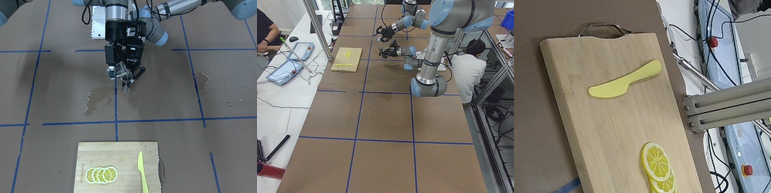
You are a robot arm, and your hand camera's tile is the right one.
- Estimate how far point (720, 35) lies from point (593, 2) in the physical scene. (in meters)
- approximately 0.621 m
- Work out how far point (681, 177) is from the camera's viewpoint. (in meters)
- approximately 0.572 m
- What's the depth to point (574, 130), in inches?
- approximately 16.6 in
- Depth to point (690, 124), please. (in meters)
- approximately 0.646 m
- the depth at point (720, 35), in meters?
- approximately 1.066 m
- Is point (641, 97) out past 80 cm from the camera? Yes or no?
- no
